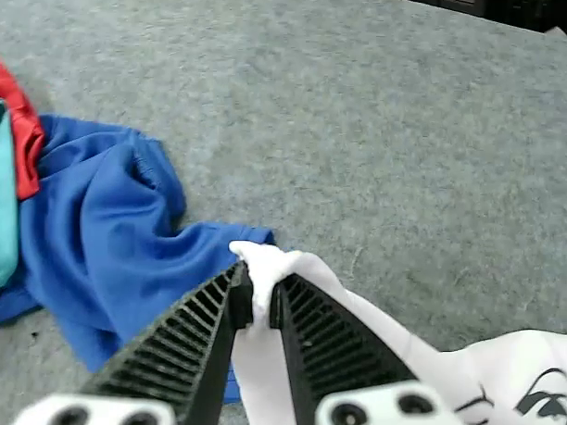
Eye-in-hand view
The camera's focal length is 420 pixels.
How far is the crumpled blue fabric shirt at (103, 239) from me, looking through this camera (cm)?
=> around 28.2 centimetres
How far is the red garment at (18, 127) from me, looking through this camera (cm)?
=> around 31.9 centimetres
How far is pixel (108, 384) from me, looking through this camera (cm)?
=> around 8.1 centimetres
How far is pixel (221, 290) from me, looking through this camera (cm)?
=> around 11.8 centimetres
